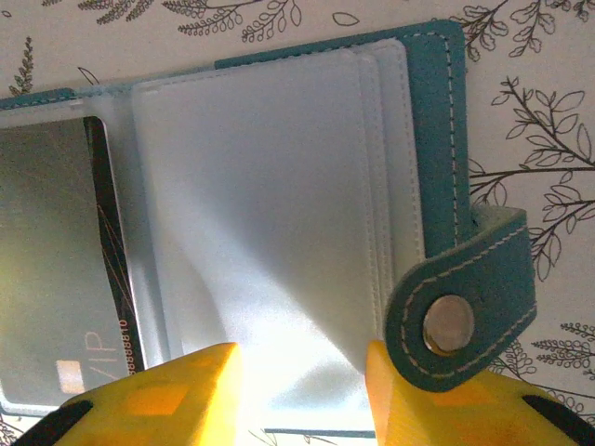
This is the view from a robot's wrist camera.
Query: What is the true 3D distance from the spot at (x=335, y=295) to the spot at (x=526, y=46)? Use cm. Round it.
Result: 7 cm.
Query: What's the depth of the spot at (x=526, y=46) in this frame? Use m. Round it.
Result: 0.08 m.
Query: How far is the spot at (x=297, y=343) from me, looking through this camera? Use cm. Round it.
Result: 10 cm.
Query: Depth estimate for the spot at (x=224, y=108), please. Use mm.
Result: 88 mm.
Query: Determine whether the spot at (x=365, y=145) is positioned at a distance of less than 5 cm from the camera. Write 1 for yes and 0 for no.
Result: 0
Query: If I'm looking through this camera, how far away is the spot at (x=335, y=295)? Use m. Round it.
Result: 0.09 m.
